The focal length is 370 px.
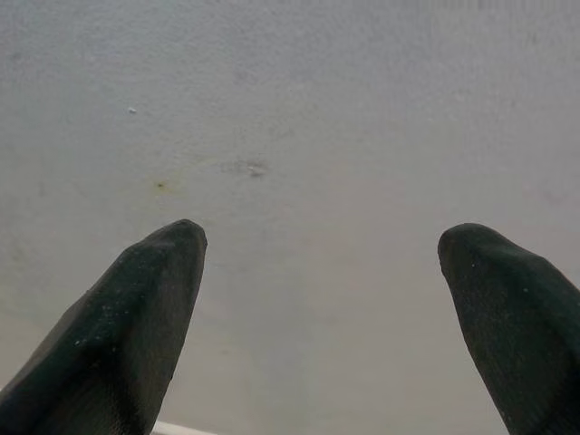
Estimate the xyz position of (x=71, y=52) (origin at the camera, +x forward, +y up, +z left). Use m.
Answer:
(0.225, 0.099, 0.134)

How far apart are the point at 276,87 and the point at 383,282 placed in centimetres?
18.0

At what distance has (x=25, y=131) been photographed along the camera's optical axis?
10.74 inches

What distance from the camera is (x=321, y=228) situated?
0.928 ft

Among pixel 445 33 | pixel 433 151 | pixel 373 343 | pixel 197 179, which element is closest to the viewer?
pixel 445 33

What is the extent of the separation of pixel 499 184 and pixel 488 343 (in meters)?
0.185

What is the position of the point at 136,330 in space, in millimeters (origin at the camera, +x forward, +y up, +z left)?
(61, -19, 25)

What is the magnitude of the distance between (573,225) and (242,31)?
242 mm

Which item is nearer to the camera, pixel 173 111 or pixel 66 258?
pixel 173 111

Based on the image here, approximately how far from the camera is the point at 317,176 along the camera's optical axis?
0.832ft

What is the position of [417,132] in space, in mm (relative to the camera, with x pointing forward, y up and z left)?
(221, 49, -77)

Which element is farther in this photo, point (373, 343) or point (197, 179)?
point (373, 343)

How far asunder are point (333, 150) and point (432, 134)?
60 millimetres

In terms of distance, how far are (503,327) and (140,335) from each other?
6.8 centimetres

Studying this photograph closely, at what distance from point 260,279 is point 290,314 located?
55 millimetres

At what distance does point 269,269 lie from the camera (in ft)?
1.061

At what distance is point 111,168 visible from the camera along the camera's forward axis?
28.1cm

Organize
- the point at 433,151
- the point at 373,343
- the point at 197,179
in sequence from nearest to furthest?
the point at 433,151
the point at 197,179
the point at 373,343

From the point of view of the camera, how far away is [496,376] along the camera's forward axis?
76mm

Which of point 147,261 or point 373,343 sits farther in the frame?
point 373,343

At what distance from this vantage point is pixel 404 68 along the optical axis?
0.200m

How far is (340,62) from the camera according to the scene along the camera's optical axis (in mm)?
204

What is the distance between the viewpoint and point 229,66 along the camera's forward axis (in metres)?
0.216
